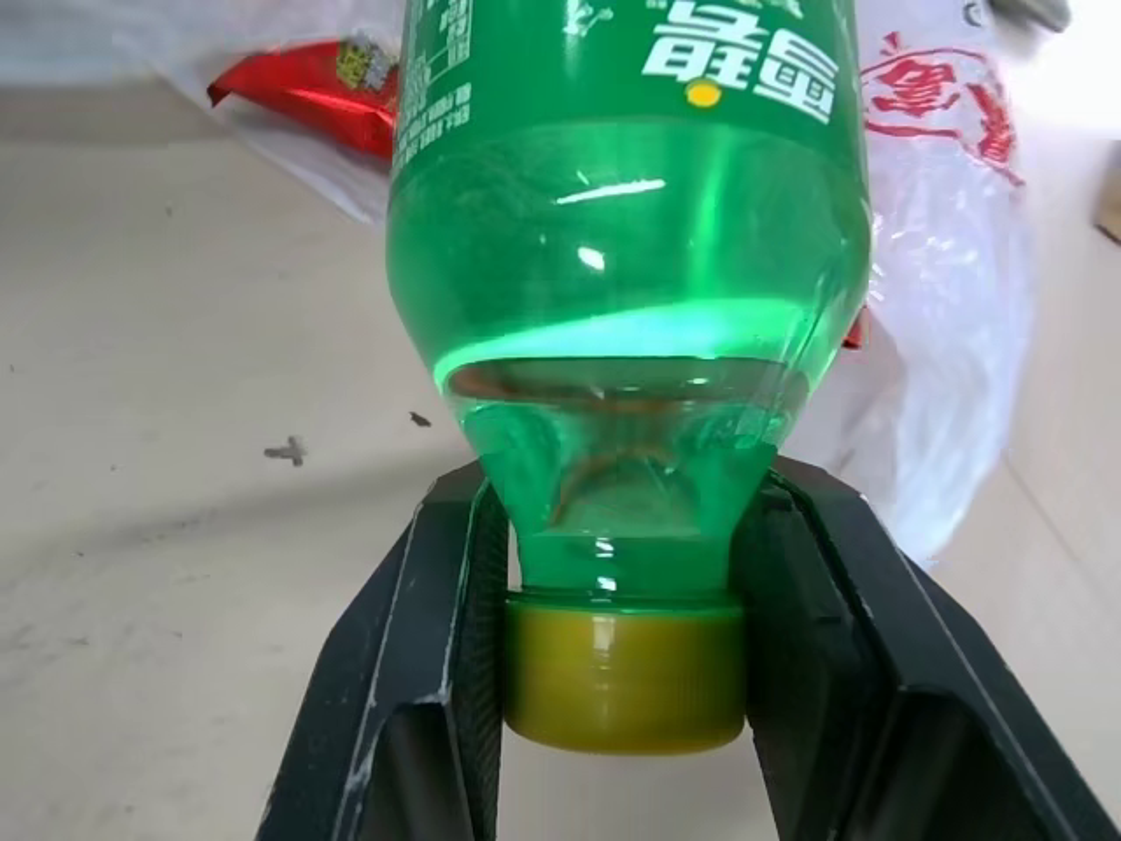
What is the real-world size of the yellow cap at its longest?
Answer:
1.0 inches
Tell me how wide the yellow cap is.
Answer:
0.6 inches
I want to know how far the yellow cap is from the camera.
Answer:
2.7 inches
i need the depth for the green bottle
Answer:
2.6 inches
